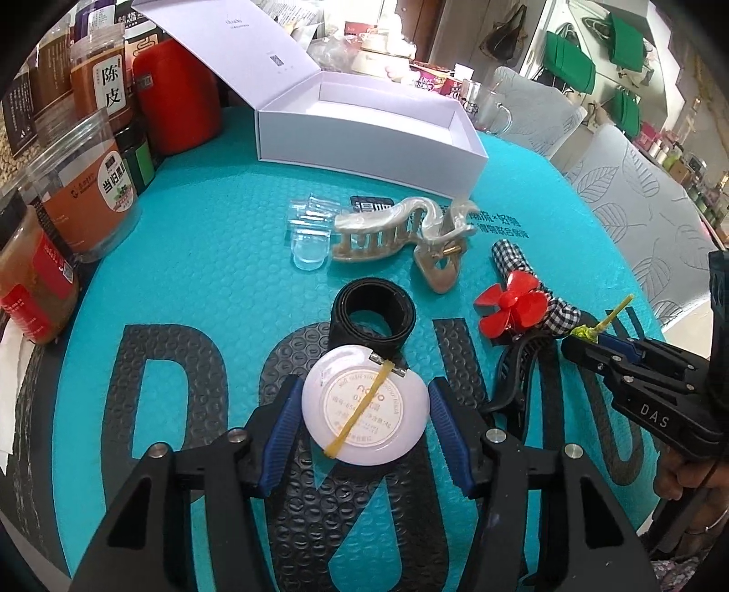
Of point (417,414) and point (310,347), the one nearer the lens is point (417,414).
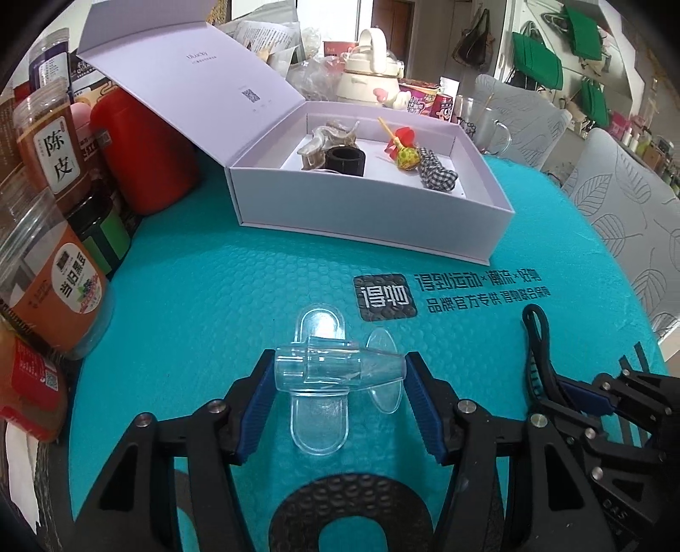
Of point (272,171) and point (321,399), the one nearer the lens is point (321,399).
